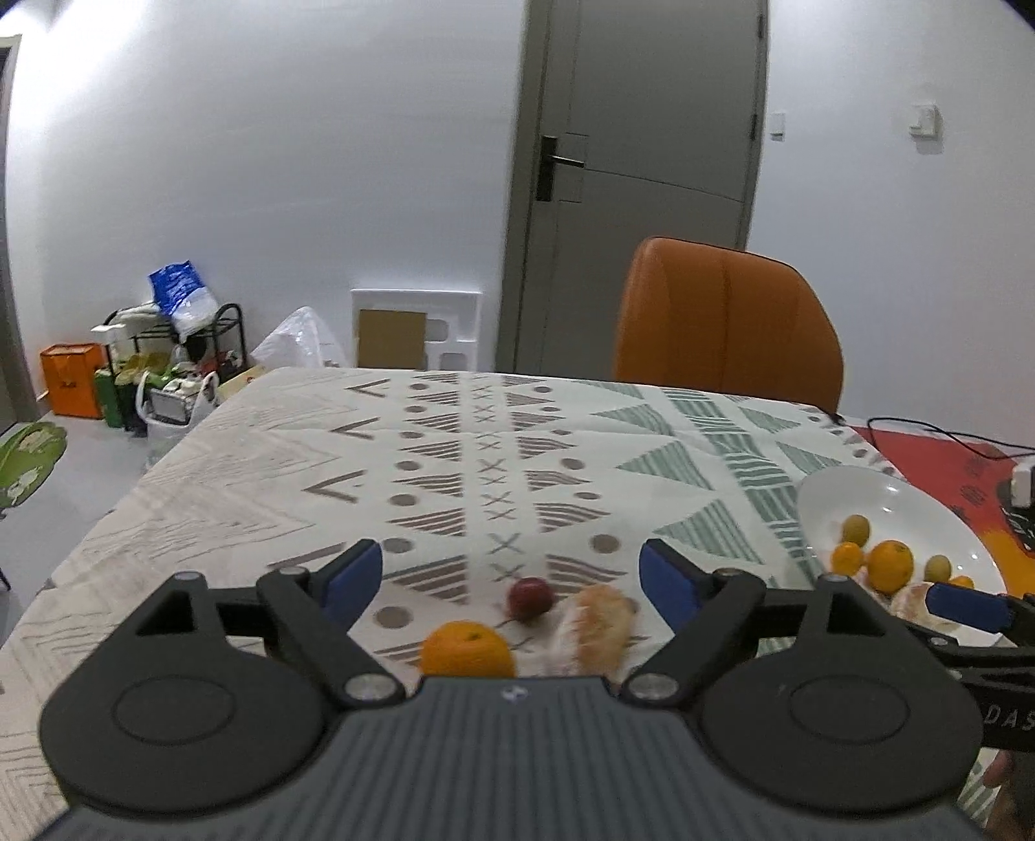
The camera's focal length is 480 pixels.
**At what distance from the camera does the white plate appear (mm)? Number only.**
309

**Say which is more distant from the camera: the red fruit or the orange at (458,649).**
red fruit

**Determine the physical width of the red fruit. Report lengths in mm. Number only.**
24

